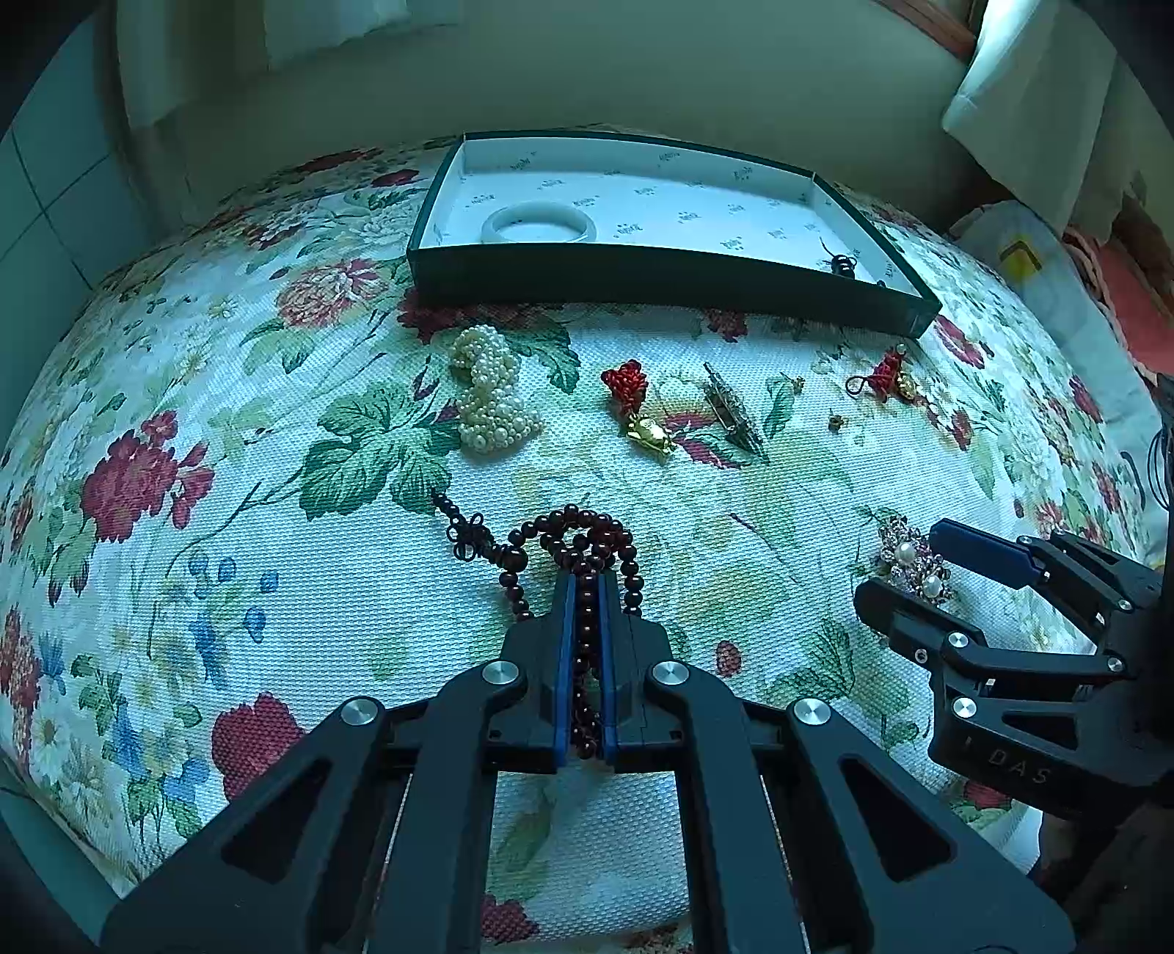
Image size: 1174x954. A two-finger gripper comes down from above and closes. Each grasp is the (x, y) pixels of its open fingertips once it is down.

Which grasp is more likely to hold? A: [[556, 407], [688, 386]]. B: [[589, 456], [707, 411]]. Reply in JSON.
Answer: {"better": "A", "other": "slips"}

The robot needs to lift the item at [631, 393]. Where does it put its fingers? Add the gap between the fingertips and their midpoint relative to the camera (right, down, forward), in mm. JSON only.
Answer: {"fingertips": [[594, 406], [660, 390]], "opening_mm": 30, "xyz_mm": [17, -31, 183]}

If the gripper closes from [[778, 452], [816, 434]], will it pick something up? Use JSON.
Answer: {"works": false, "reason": "misses"}

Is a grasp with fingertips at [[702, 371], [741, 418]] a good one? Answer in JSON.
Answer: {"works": false, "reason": "finger_hits_object"}

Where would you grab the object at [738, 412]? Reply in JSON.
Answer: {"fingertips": [[694, 409], [745, 390]]}

